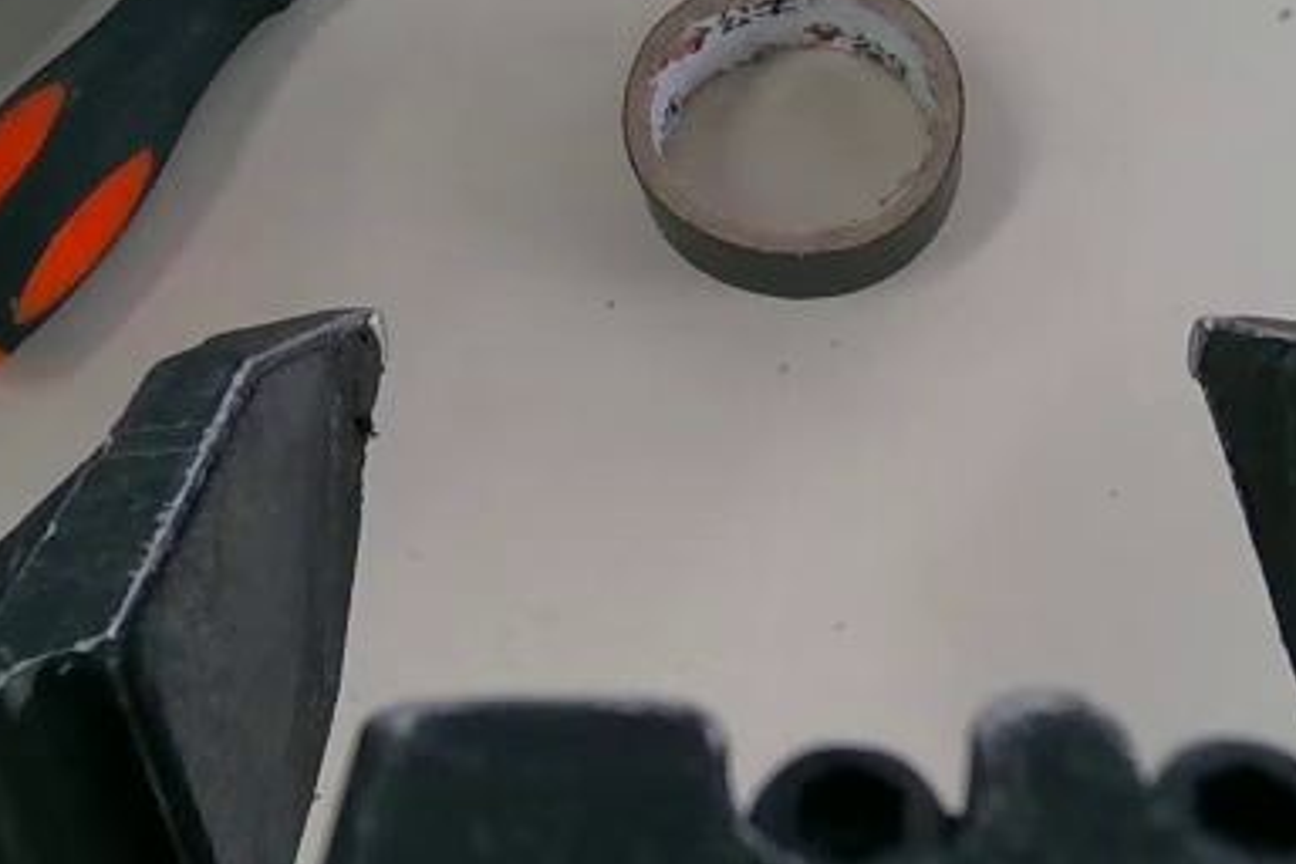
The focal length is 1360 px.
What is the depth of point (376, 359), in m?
0.111
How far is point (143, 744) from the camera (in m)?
0.060
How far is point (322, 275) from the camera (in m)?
0.224
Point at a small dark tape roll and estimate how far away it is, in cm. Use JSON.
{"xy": [784, 5], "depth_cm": 22.0}
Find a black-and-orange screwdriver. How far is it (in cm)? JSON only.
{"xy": [42, 190], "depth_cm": 21.3}
